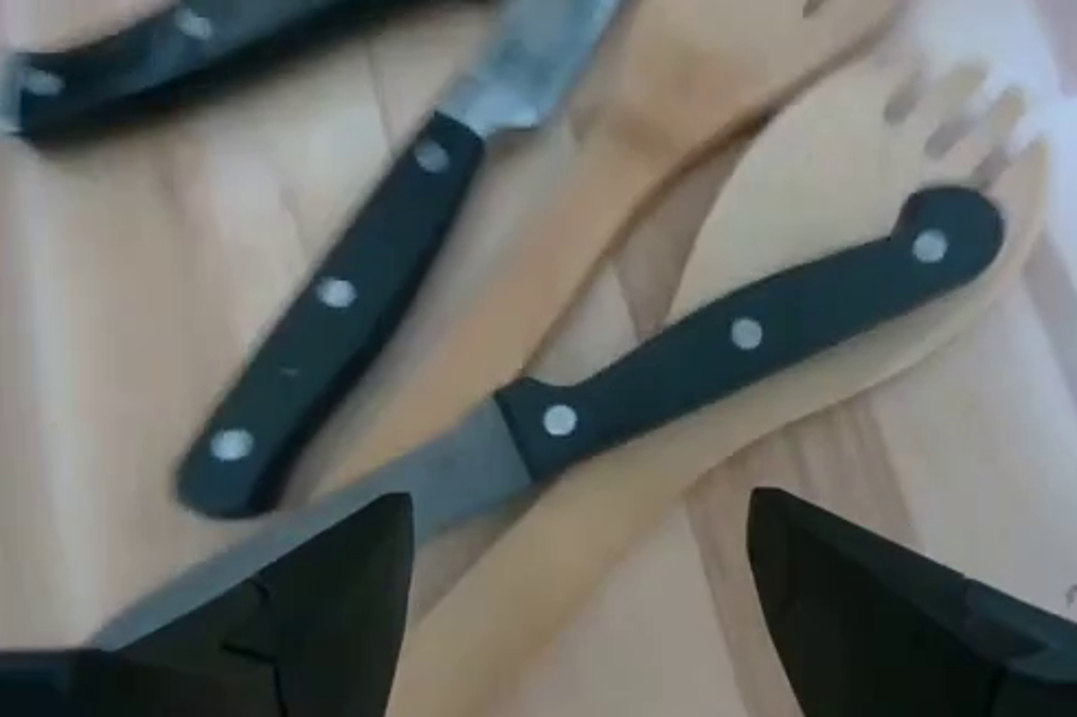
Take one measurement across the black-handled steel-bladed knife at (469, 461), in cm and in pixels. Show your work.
Actual size: about 21.0 cm
Edge pixels: (95, 639), (997, 211)
Size in the image = sqrt((997 - 95)^2 + (639 - 211)^2) = 998 px
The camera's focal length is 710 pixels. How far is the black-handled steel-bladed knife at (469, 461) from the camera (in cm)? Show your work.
Distance = focal length * actual size / size in the image = 710 * 21.0 / 998 = 14.9 cm
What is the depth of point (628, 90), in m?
0.18
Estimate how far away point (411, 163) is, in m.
0.16
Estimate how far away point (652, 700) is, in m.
0.15
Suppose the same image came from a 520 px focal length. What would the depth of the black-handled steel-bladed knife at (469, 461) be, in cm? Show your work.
Distance = focal length * actual size / size in the image = 520 * 21.0 / 998 = 10.9 cm
